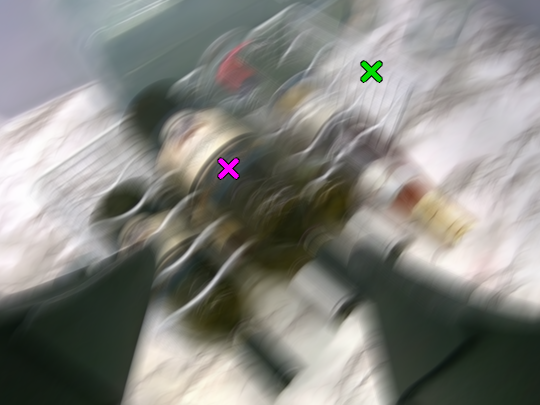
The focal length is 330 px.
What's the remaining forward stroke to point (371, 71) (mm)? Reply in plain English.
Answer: 304 mm or so.
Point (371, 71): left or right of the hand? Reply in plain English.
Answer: Right, as far as I can tell.
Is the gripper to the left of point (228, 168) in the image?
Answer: no
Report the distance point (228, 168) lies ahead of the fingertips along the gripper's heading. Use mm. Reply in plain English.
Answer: Still 126 mm.
